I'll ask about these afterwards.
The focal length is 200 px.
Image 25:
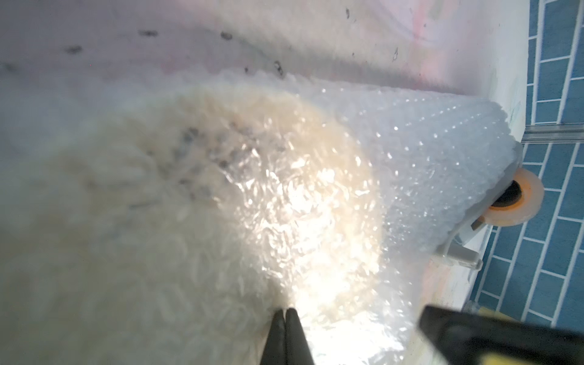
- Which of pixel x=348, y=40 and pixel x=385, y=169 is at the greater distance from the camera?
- Pixel x=385, y=169.
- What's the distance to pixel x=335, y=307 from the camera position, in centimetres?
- 11.3 centimeters from the camera.
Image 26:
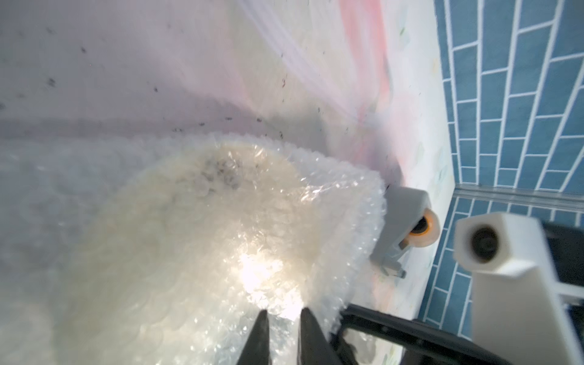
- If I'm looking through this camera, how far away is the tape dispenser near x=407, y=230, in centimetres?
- Looks like 25.7 centimeters.
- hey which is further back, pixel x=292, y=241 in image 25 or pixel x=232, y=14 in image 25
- Pixel x=292, y=241 in image 25, it's more distant.
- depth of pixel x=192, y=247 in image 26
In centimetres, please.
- Depth: 11.4 centimeters.
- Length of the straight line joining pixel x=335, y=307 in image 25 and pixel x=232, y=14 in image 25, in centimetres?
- About 13.1 centimeters, straight-line.
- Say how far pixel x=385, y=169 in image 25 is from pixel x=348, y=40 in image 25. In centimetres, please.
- Approximately 6.4 centimeters.
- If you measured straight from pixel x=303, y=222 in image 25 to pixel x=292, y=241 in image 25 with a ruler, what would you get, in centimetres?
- It comes to 0.9 centimeters.
